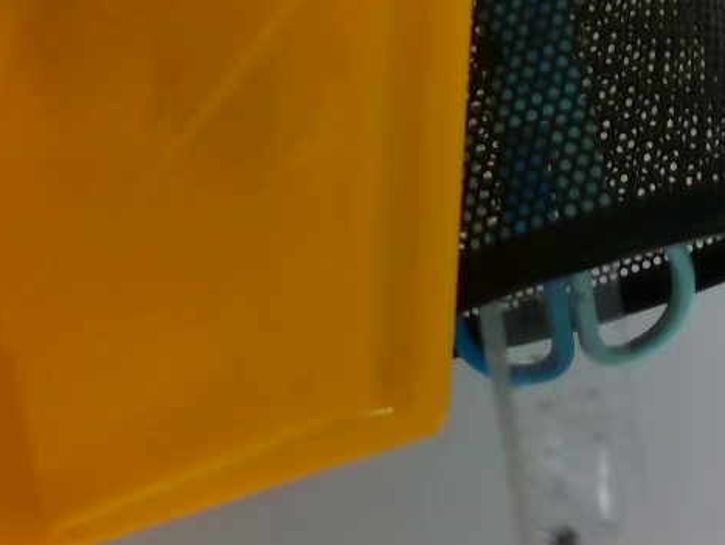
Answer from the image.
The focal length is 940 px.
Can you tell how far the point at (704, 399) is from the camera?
43.5 centimeters.
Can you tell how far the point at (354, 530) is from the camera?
32.2 centimeters.
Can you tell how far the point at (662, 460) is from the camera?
40.6 centimeters.
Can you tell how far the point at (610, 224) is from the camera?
13.2 centimeters.
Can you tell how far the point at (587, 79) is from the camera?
14.1 centimeters.
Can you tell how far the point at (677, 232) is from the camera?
13.1 centimeters.
